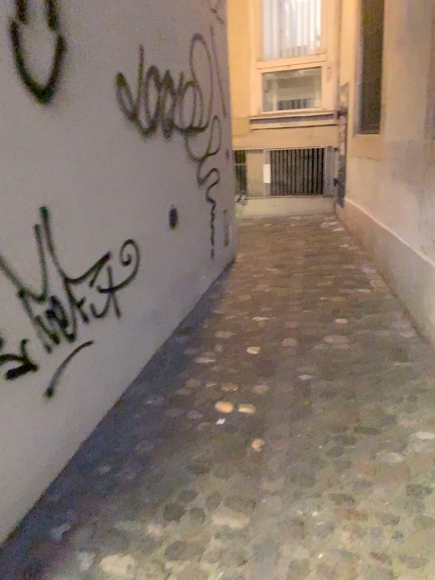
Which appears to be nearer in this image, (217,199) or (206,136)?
(206,136)

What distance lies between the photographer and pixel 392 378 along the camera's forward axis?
91.6 inches

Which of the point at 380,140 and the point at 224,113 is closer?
the point at 380,140

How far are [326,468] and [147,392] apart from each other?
92cm

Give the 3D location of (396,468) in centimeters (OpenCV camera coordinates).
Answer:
(66, 68, 178)

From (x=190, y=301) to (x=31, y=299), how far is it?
161cm

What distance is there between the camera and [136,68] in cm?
230

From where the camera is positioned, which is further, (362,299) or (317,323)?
(362,299)

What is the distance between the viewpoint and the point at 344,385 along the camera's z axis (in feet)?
7.56

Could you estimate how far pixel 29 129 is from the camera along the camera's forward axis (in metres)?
1.60

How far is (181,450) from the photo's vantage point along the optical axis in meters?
1.93

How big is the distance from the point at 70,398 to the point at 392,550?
1242 mm

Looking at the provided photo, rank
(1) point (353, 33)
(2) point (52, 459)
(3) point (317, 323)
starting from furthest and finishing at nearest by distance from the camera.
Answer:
1. (1) point (353, 33)
2. (3) point (317, 323)
3. (2) point (52, 459)

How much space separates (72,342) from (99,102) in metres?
1.00

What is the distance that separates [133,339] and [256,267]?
179 centimetres

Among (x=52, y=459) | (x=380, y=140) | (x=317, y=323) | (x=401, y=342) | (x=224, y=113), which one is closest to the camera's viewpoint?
(x=52, y=459)

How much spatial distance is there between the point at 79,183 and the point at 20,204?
14.3 inches

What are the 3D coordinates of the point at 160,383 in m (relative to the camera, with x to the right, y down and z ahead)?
(-0.28, 0.49, 2.39)

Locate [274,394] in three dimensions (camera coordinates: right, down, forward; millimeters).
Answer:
(272, 523, 2279)

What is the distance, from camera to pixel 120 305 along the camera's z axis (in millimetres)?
2270

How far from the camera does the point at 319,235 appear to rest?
483 cm

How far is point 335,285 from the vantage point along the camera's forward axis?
3480mm

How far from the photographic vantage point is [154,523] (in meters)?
1.60
